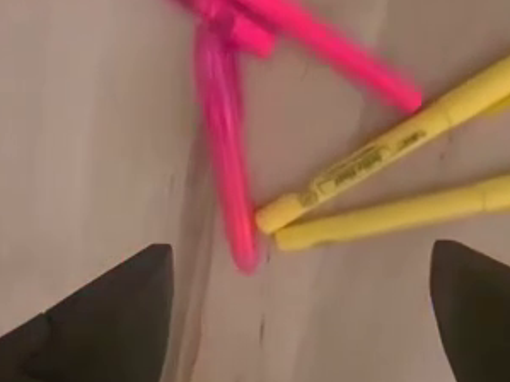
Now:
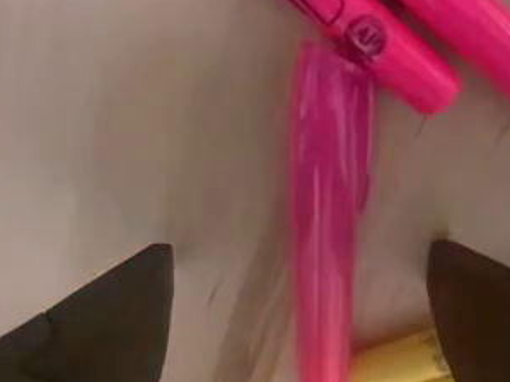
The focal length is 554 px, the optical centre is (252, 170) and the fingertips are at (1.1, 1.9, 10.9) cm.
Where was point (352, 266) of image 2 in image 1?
[244, 161]
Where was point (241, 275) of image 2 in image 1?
[185, 169]
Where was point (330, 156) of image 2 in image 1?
[219, 97]
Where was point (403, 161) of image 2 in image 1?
[260, 92]
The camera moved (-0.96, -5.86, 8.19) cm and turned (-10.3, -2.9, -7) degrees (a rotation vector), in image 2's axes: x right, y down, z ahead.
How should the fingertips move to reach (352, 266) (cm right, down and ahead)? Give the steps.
Same point in image 1: (244, 161)
Lens distortion: small
Without the rotation = (244, 161) rotated by (10.3, 2.9, 7) degrees = (280, 61)
Parallax in y = 61 − 266 = -205 px
Pixels from centre = 61 − 170 = -109 px
Depth = (focal length × move down − pixels from centre × move ahead) ÷ parallax = (554 × (-5.86) − (-109) × 8.19) ÷ (-205) = (-3246.44 − (-892.71)) ÷ (-205) = -2353.73 ÷ (-205) = 11.5 cm
Right of the camera = (x − centre x) × depth ÷ focal length = (352 − 252) × 11.5 ÷ 554 = 2.1 cm
Down from the camera = (y − centre y) × depth ÷ focal length = (266 − 170) × 11.5 ÷ 554 = 2.0 cm
Offset = (right, down, depth) − fingertips = (2.1, 2.0, 11.5) − (1.1, 1.9, 10.9) = (1.0, 0.1, 0.6) cm
Would closing now pinch that exact spot? maybe
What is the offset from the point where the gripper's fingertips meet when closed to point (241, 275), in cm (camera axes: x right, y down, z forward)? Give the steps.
Same point in image 1: (185, 169)
Lens distortion: small
Without the rotation = (185, 169) rotated by (10.3, 2.9, 7) degrees = (219, 62)
Parallax in y = 62 − 275 = -213 px
Pixels from centre = 62 − 170 = -108 px
Depth = (focal length × move down − pixels from centre × move ahead) ÷ parallax = (554 × (-5.86) − (-108) × 8.19) ÷ (-213) = (-3246.44 − (-884.52)) ÷ (-213) = -2361.92 ÷ (-213) = 11.1 cm
Right of the camera = (x − centre x) × depth ÷ focal length = (241 − 252) × 11.1 ÷ 554 = -0.2 cm
Down from the camera = (y − centre y) × depth ÷ focal length = (275 − 170) × 11.1 ÷ 554 = 2.1 cm
Offset = (right, down, depth) − fingertips = (-0.2, 2.1, 11.1) − (1.1, 1.9, 10.9) = (-1.3, 0.2, 0.2) cm
Would closing now pinch that exact spot? yes
